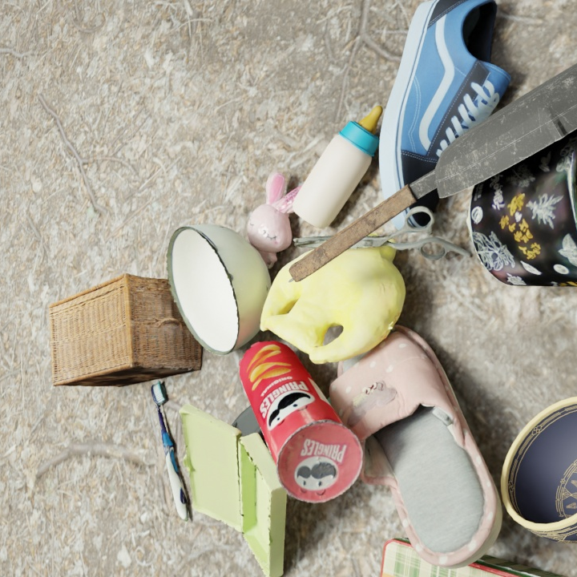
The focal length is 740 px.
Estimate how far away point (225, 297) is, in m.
0.813
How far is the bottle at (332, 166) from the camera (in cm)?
80.1
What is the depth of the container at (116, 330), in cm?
94.9
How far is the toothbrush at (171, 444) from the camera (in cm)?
92.3
